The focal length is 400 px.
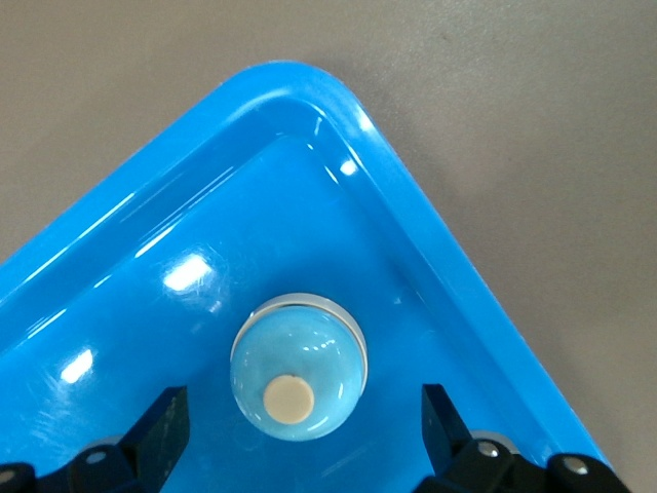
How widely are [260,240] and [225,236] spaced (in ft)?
0.06

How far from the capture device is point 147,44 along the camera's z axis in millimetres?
181

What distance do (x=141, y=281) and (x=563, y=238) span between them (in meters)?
0.20

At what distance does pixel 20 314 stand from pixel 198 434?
0.10m

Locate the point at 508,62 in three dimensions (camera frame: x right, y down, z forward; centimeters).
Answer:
(7.9, -8.2, 17.4)

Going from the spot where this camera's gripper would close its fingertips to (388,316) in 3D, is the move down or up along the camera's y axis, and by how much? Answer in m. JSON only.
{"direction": "up", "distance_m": 0.027}

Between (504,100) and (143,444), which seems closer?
(143,444)

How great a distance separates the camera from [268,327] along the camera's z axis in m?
0.17

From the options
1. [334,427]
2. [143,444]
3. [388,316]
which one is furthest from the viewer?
[388,316]

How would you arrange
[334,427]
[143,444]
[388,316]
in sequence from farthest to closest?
[388,316] > [334,427] > [143,444]

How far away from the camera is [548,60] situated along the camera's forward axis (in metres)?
0.17

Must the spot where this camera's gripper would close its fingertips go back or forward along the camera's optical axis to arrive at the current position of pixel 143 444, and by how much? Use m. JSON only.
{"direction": "back", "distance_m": 0.049}

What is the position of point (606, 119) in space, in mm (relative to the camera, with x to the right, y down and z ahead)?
(123, -57, 175)

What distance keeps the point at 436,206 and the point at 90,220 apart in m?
0.15

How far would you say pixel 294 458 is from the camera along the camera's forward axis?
0.21 meters

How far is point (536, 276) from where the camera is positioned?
0.19 m

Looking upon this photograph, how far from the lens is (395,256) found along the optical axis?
18.5 cm

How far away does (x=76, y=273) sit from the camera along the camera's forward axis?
0.18m

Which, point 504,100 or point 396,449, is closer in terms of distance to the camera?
point 504,100

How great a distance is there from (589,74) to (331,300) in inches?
6.05

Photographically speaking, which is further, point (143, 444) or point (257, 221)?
point (257, 221)

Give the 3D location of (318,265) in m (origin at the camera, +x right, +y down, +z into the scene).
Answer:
(-0.006, 0.008, 0.190)

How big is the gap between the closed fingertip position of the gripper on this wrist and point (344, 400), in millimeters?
17

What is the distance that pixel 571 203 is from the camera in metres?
0.18

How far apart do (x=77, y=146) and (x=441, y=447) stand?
0.669 ft

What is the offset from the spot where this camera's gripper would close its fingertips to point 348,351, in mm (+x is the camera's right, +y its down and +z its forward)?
(18, -16, 6)

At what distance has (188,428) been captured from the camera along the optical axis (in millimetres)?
151
